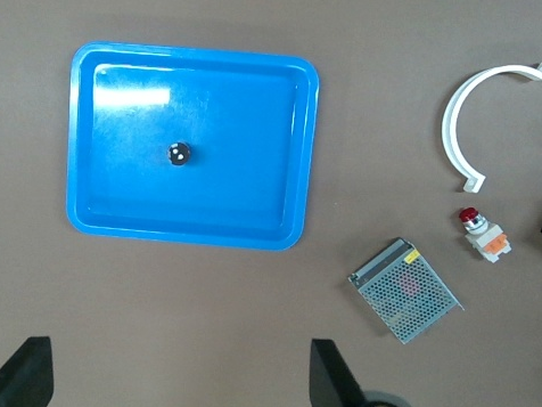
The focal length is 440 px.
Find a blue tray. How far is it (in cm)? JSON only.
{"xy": [190, 140], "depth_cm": 63.1}
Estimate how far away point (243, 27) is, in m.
0.61
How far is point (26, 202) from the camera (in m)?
0.65
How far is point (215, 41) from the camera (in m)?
0.61
